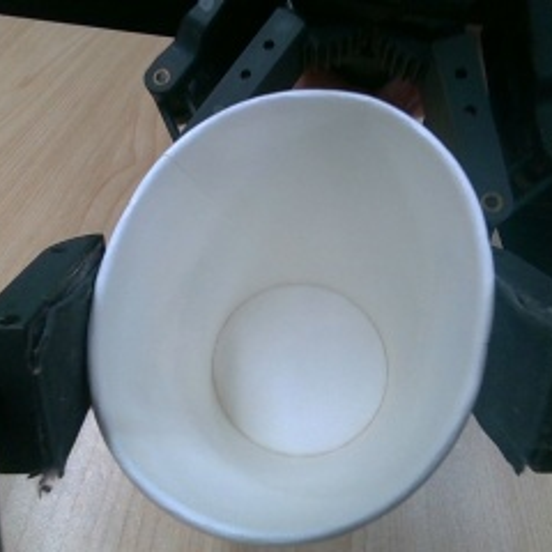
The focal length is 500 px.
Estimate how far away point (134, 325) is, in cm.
9.1
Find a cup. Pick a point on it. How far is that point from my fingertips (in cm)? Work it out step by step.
Where the fingertips would meet: pixel (286, 285), depth ≈ 11.2 cm
Cup: pixel (293, 297), depth ≈ 11.2 cm
Forward = object depth - fingertip depth = 11.2 - 11.2 = 0.0 cm
Right of the fingertips ≈ 0.2 cm
Down from the fingertips ≈ 0.3 cm
Distance = √(forward² + right² + down²) = √(0.0² + 0.2² + 0.3²) = 0.4 cm
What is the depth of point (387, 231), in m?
0.094
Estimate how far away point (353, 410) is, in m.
0.103
